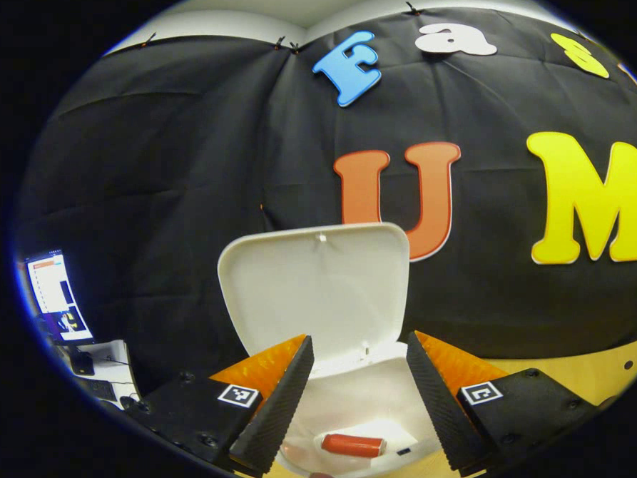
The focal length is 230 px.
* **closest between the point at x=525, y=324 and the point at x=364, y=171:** point at x=525, y=324
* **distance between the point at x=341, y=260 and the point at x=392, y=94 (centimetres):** 53.4
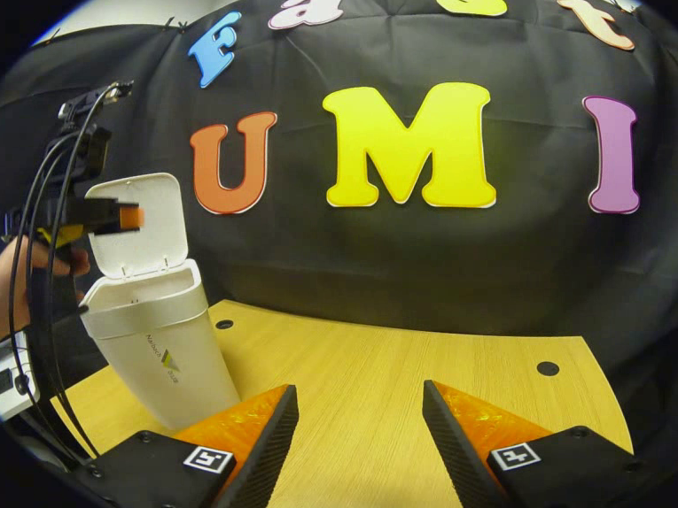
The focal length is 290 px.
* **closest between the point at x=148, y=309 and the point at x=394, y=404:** point at x=148, y=309
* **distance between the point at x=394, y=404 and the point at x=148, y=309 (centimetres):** 42.5
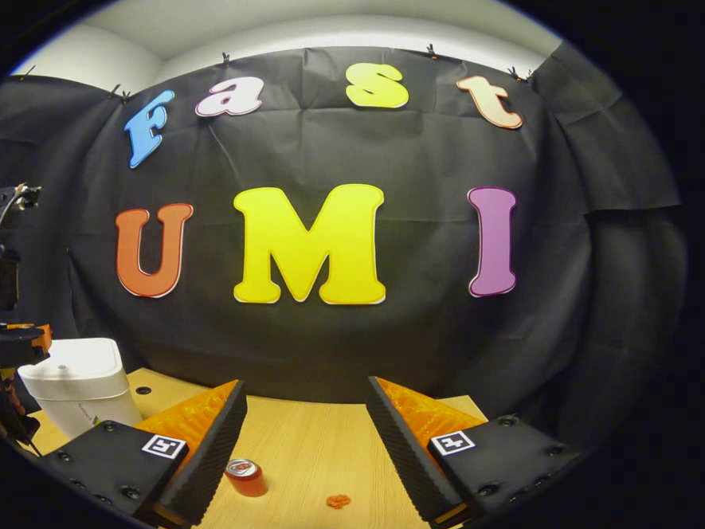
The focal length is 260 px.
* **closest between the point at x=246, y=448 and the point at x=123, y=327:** point at x=246, y=448
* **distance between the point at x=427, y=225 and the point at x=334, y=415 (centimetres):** 59.4
